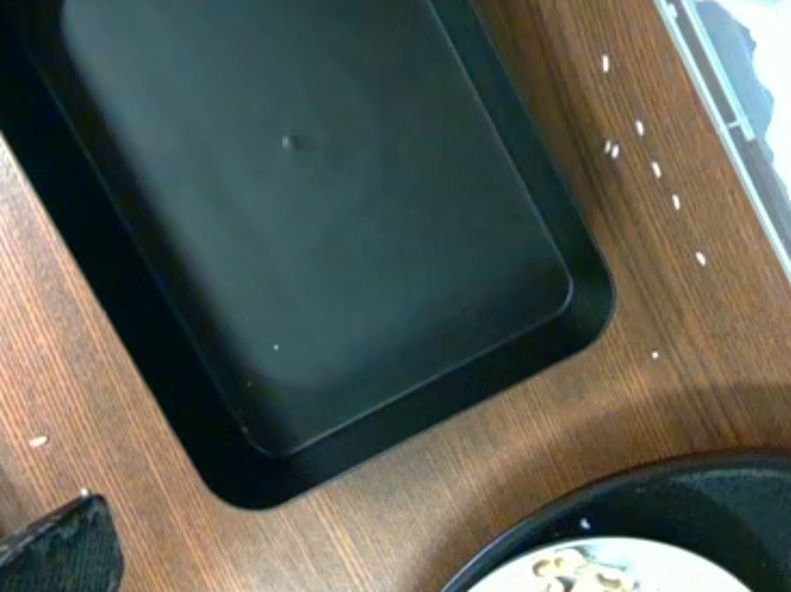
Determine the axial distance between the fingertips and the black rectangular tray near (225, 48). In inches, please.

Around 9.9 inches to go.

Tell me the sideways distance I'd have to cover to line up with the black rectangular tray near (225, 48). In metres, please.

About 0.105 metres to the left.

